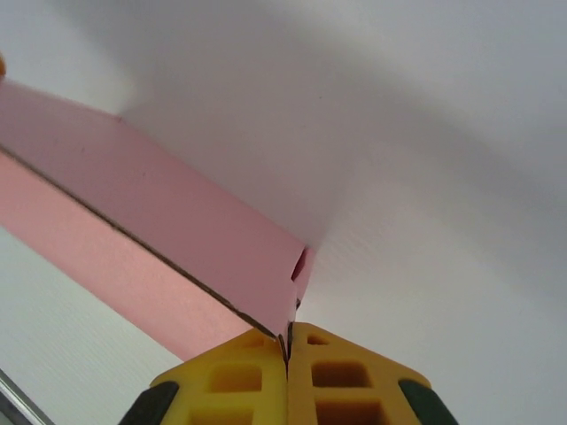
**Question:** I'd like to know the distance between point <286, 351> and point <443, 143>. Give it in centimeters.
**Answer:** roughly 15.3 cm

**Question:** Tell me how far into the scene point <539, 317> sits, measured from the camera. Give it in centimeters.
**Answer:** roughly 18.4 cm

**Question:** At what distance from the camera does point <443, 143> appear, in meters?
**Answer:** roughly 0.184 m

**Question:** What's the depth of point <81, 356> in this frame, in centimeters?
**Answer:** roughly 23.7 cm

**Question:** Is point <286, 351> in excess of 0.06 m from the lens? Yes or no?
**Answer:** yes

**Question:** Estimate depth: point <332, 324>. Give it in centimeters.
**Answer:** roughly 20.4 cm

